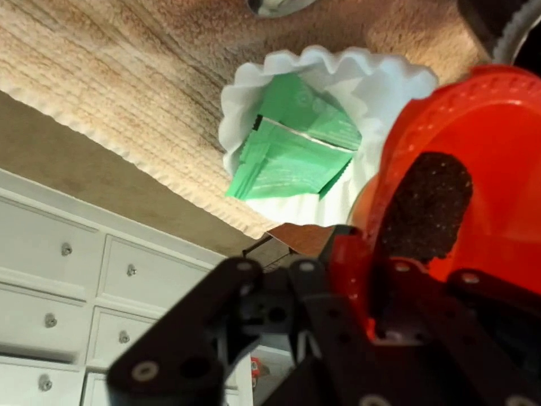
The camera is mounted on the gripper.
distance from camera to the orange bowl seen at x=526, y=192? 18.4 centimeters
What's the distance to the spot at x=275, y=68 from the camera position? 21.8 centimeters
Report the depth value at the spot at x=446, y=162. 18.0 centimeters
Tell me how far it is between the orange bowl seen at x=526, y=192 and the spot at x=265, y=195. 16.2 centimeters
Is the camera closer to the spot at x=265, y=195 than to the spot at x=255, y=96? No
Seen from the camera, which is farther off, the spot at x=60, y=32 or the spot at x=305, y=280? The spot at x=60, y=32
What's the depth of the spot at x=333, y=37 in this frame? 24.1 centimeters
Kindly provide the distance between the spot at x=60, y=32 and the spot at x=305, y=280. 19.8 centimeters
